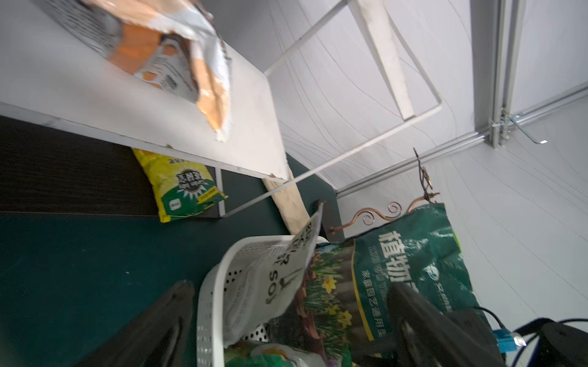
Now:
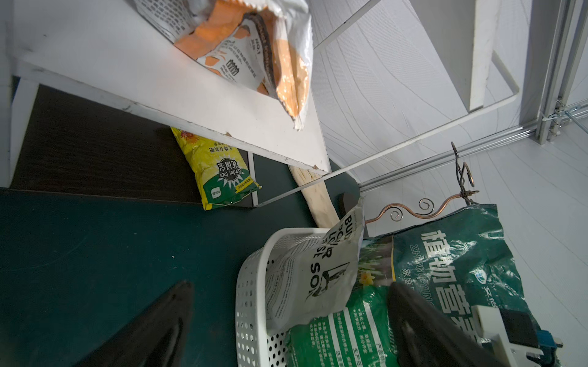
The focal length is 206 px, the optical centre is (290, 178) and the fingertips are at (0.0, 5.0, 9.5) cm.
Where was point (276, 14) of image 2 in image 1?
[185, 36]
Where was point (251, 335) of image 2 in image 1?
[210, 349]
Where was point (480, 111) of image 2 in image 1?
[413, 120]
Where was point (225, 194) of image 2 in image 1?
[185, 206]
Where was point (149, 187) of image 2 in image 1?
[100, 201]
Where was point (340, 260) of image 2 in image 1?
[295, 266]
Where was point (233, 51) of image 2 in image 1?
[167, 67]
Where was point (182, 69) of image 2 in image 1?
[117, 84]
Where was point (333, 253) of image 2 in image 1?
[290, 260]
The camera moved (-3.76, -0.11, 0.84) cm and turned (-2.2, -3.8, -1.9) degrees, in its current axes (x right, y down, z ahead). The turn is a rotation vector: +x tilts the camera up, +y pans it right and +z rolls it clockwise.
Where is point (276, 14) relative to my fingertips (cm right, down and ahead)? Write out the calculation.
In image 1: (185, 36)
Lens distortion: small
Corrected for the turn = (185, 36) rotated by (2.2, 3.8, 1.9) degrees = (204, 25)
Shift in x = 204 − 276 = -72 px
Pixels from centre = 204 − 290 = -86 px
Depth = (focal length × move right − pixels from centre × move ahead) / shift = (206 × (-3.76) − (-86) × 0.84) / (-72) = (-774.56 − (-72.24)) / (-72) = -702.32 / (-72) = 9.8 cm
Right of the camera ≈ -0.7 cm
Down from the camera ≈ -7.3 cm
From the fingertips = (right, down, depth) − fingertips = (-0.7, -7.3, 9.8) − (0.0, 5.0, 9.5) = (-0.7, -12.3, 0.3) cm
Between the fingers? no
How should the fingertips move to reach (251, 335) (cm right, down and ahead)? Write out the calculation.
In image 1: (210, 349)
Lens distortion: small
Corrected for the turn = (210, 349) rotated by (2.2, 3.8, 1.9) degrees = (222, 330)
Shift in x = 222 − 251 = -29 px
Pixels from centre = 222 − 290 = -68 px
Depth = (focal length × move right − pixels from centre × move ahead) / shift = (206 × (-3.76) − (-68) × 0.84) / (-29) = (-774.56 − (-57.12)) / (-29) = -717.44 / (-29) = 24.7 cm
Right of the camera ≈ -4.7 cm
Down from the camera ≈ 17.7 cm
From the fingertips = (right, down, depth) − fingertips = (-4.7, 17.7, 24.7) − (0.0, 5.0, 9.5) = (-4.7, 12.7, 15.2) cm
Between the fingers? no
